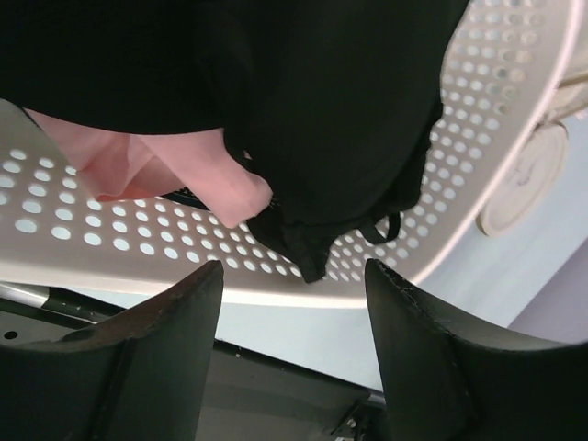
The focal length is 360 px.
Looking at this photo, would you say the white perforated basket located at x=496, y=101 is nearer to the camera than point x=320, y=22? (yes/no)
No
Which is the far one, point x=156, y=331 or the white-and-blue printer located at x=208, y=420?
No white-and-blue printer visible
